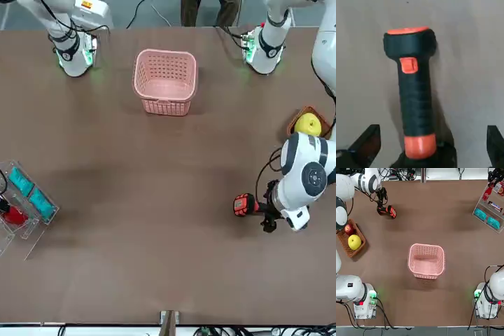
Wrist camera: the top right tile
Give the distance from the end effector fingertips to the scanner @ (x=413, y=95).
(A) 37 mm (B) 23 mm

A

